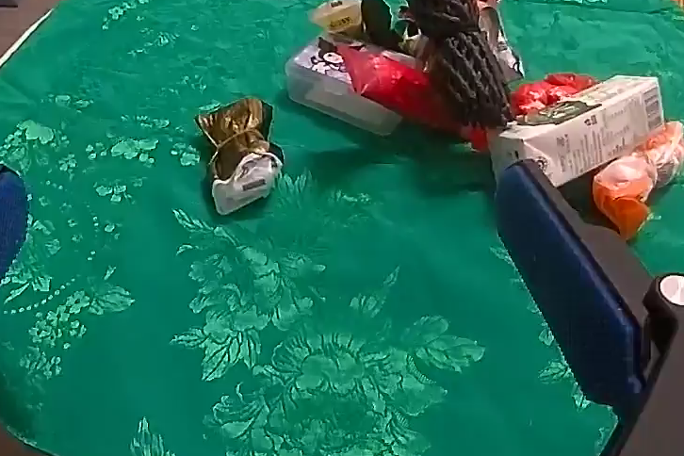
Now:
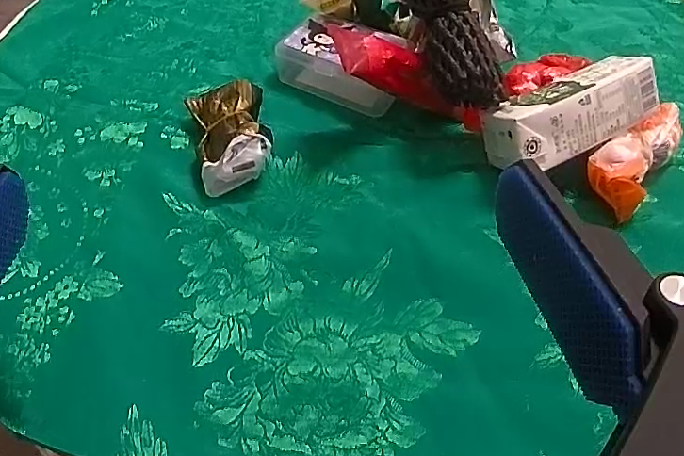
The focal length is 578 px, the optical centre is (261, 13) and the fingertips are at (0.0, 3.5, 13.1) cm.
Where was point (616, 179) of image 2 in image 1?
[621, 198]
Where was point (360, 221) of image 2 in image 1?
[368, 239]
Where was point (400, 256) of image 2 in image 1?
[407, 273]
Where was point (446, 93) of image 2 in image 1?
[454, 112]
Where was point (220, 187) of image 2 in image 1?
[231, 205]
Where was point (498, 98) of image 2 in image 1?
[506, 118]
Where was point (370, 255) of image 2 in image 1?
[378, 272]
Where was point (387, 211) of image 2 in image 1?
[395, 229]
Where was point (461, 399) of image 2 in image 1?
[466, 413]
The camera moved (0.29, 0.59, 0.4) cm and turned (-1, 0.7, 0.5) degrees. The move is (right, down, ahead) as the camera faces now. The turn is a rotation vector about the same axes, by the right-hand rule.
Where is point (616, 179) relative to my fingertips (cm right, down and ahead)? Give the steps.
Same point in image 1: (621, 198)
Lens distortion: too large to triangulate
Estimated depth ≈ 28.2 cm
Right of the camera ≈ 20.8 cm
Down from the camera ≈ 9.7 cm
From the fingertips = (right, down, depth) - fingertips = (20.8, 9.7, 28.2) - (0.0, 3.5, 13.1) = (20.8, 6.2, 15.1) cm
Would the fingertips close on that exact spot? no
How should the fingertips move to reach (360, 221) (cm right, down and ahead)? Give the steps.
Same point in image 1: (368, 239)
Lens distortion: too large to triangulate
Estimated depth ≈ 31.4 cm
Right of the camera ≈ 5.7 cm
Down from the camera ≈ 12.0 cm
From the fingertips = (right, down, depth) - fingertips = (5.7, 12.0, 31.4) - (0.0, 3.5, 13.1) = (5.7, 8.5, 18.3) cm
Would the fingertips close on that exact spot? no
